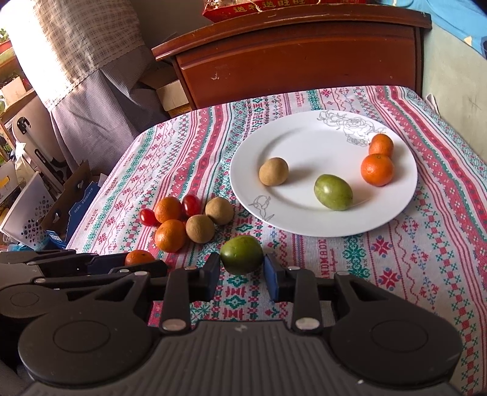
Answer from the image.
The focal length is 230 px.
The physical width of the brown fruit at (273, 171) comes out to 3.1 centimeters.
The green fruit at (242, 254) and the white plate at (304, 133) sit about 20.1 centimeters from each other.
